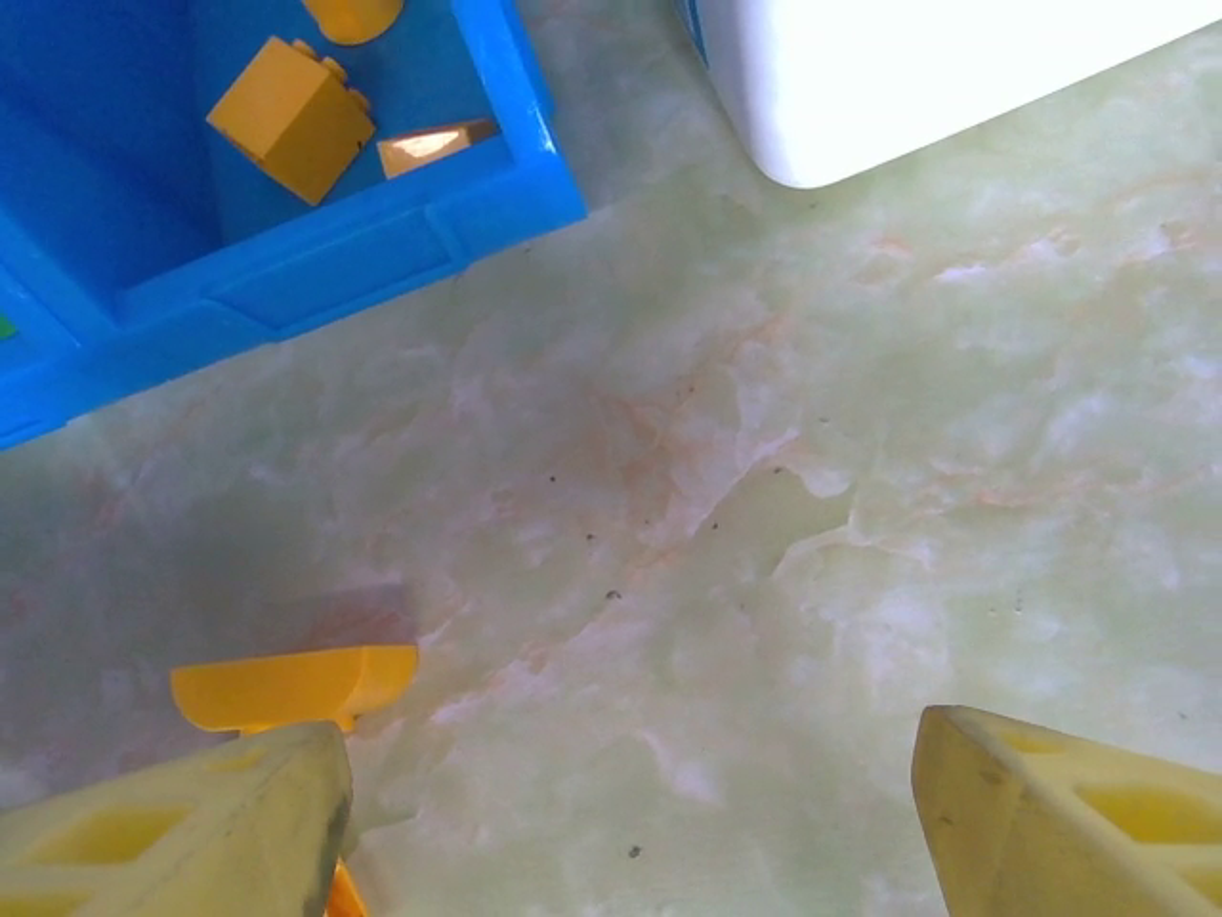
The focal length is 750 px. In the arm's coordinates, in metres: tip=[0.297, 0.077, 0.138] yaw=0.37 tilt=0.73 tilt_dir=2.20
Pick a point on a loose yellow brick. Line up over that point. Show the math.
Loose yellow brick: pixel (296, 684)
Going straight down, the gripper lands at: (729, 700)
Offset right in the image ≈ -0.117 m
Offset up in the image ≈ 0.006 m
Image right, in the arm's axes = (cos(yaw), sin(yaw)) = (cos(0.37), sin(0.37)) = (0.932, 0.362)
Image up, in the arm's axes = (-sin(yaw), cos(yaw)) = (-0.362, 0.932)
Move = offset right × image right + offset up × image up = -0.117 × (0.932, 0.362) + 0.006 × (-0.362, 0.932) = (-0.111, -0.037) m
New position = tip + move = (0.297, 0.077) + (-0.111, -0.037) = (0.186, 0.040) m
Distance to move = √((-0.111)² + (-0.037)²) = 0.117 m
Lined up to begin with (within 0.02 m)? 0.117 ≥ 0.02, so no
